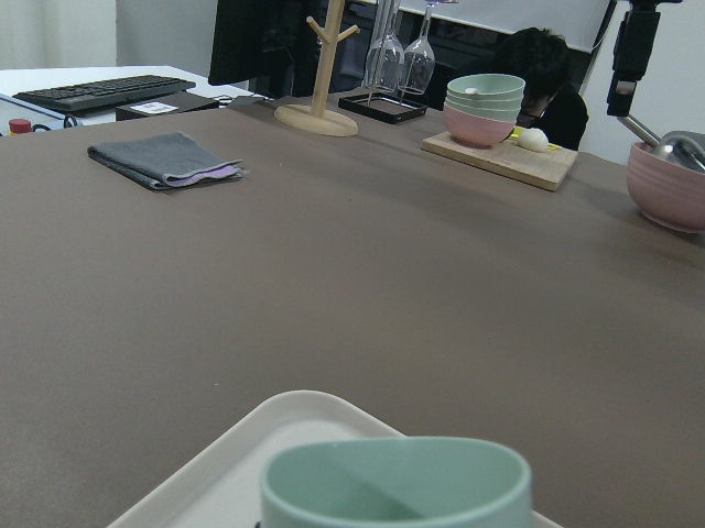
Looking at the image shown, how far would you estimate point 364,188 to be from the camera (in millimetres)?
644

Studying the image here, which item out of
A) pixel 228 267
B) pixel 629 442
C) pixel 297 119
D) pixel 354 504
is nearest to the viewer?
pixel 354 504

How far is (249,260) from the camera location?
1.402ft

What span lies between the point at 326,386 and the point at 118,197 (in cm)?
30.1

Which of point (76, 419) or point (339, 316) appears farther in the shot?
point (339, 316)

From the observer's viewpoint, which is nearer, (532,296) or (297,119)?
(532,296)

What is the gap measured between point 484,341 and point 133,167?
38.8 centimetres

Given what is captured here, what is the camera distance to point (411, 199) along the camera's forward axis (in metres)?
0.642

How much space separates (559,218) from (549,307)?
275mm

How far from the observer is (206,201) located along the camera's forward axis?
0.513m

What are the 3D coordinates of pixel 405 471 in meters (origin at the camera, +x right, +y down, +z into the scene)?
(0.020, 0.078, 0.195)

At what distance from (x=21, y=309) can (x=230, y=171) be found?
30.7cm

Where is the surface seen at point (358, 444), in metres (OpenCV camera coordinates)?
(0.002, 0.069, 0.199)

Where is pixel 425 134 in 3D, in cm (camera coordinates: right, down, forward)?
(14.0, -25.6, 99.0)

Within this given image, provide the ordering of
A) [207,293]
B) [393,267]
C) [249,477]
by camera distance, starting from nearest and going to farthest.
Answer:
[249,477], [207,293], [393,267]

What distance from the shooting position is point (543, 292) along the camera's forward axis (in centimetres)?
48.7

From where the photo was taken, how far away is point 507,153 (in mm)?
921

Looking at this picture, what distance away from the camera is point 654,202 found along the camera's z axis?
2.428 ft

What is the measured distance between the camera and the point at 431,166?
31.29 inches

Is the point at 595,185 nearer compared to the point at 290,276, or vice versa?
the point at 290,276

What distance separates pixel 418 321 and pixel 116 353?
212 mm

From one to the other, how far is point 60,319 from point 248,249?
0.539 feet

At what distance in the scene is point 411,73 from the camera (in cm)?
113.8
